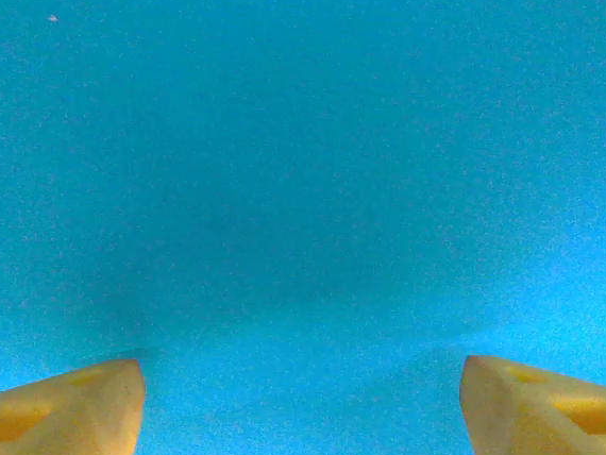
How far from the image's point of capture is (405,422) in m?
0.116

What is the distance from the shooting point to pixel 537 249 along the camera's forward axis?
9.8 centimetres

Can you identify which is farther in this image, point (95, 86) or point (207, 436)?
point (207, 436)

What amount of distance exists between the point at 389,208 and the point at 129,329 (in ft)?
0.217

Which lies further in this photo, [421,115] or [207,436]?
[207,436]

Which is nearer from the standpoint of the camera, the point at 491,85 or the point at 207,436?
the point at 491,85

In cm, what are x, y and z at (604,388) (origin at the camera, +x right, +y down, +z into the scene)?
(5.2, 2.8, 7.3)

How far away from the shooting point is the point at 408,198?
0.295 feet

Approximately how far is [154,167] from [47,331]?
0.160 feet

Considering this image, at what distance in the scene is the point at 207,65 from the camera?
76 millimetres

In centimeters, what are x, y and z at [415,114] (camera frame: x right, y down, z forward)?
(2.2, -2.3, 8.3)

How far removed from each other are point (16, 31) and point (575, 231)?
0.398 feet

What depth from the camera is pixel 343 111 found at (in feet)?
0.268

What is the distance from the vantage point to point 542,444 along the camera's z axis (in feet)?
0.213

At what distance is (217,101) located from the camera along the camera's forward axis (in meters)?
0.079

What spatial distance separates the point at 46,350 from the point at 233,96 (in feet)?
0.246

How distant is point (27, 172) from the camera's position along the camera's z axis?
0.081m

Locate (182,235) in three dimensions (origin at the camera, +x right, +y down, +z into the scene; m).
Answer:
(-0.026, 0.002, 0.089)

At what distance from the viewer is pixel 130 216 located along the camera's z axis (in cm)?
8.6

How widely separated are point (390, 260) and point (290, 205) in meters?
0.027
